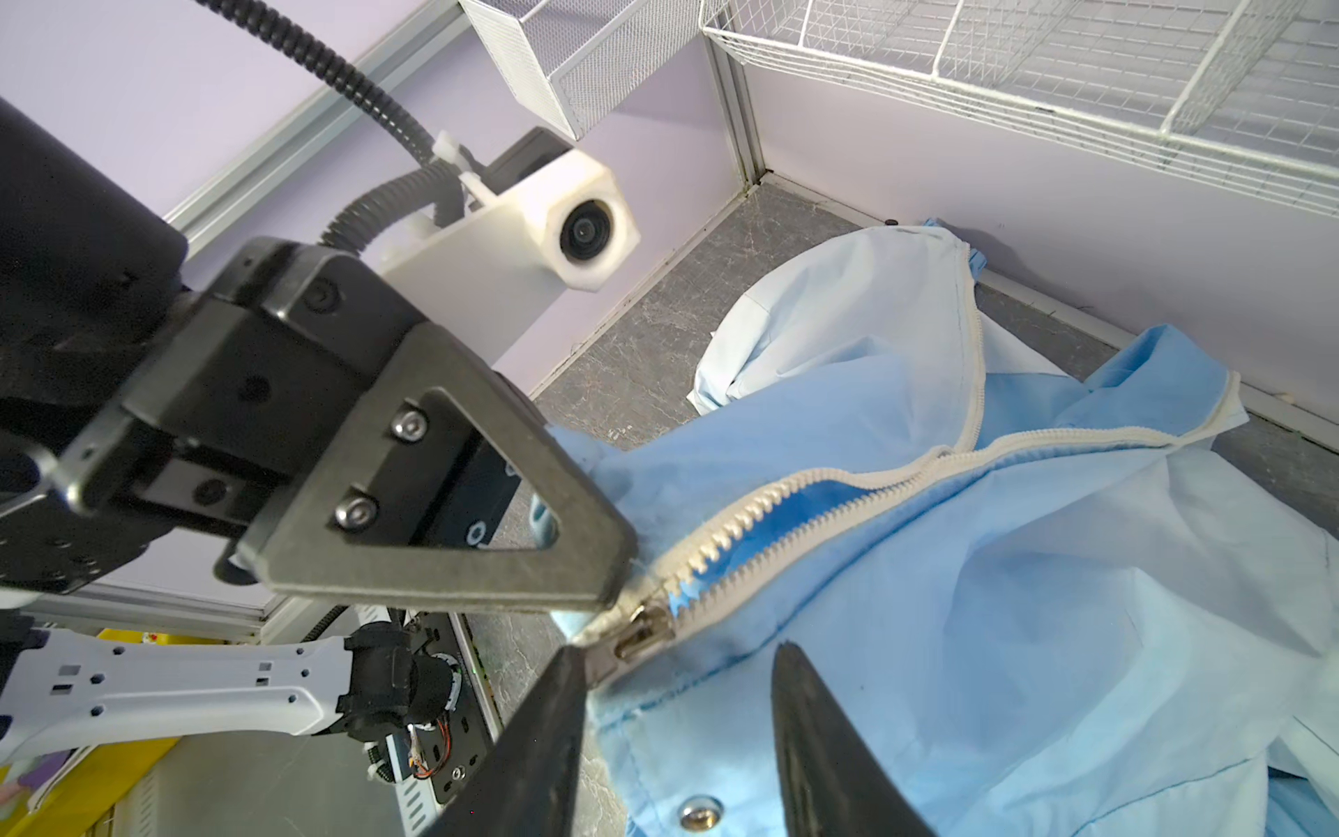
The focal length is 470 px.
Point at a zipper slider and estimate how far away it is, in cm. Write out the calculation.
Position in the image: (648, 629)
Edges: (586, 666), (669, 613)
Span in pixels = sqrt((669 - 586)^2 + (666 - 613)^2) = 98 px
True span ≈ 1.9 cm
Depth = focal length * true span / span in pixels = 470 * 1.9 / 98 = 9.1 cm
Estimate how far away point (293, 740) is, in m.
0.585
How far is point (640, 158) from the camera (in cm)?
67.7
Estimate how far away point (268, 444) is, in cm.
10.1
